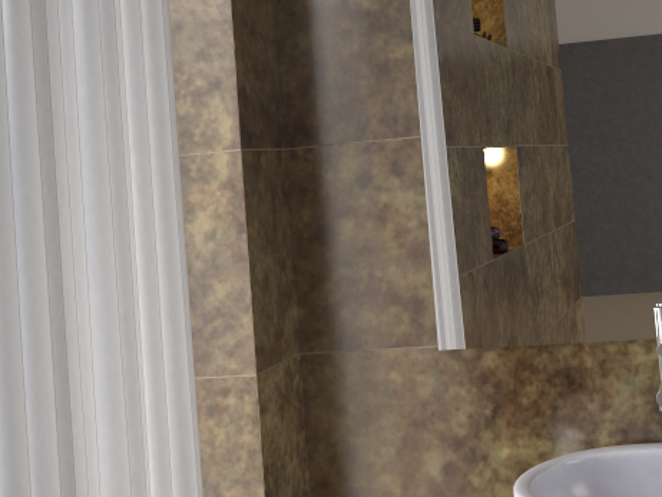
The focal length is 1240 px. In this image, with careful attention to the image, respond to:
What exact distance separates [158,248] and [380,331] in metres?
0.62

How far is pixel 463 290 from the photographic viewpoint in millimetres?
2118

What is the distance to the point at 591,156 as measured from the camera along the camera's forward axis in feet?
6.66

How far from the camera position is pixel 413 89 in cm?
212

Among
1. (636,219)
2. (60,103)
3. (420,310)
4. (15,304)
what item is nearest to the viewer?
(15,304)

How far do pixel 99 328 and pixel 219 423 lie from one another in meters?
0.59

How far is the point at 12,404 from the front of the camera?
1303 mm

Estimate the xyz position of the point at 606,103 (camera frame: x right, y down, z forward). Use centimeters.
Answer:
(46, -24, 201)

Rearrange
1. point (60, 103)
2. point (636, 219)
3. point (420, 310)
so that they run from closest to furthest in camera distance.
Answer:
point (60, 103), point (636, 219), point (420, 310)

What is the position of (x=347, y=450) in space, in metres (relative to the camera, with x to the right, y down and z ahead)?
(0.03, 0.34, 2.21)

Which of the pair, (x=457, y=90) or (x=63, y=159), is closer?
(x=63, y=159)

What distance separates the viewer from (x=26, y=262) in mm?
1341

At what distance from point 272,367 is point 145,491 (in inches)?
22.0

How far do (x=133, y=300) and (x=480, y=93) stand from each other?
2.52 ft

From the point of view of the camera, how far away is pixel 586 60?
2.02 m

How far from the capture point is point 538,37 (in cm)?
204

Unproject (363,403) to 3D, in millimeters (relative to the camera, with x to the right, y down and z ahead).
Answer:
(59, 260, 2197)

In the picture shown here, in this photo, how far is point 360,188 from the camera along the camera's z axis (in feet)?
7.12

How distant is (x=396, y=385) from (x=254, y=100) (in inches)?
21.4

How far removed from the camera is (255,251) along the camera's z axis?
2056 mm

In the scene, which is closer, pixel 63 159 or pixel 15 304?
pixel 15 304

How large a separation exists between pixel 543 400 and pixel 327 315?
399mm
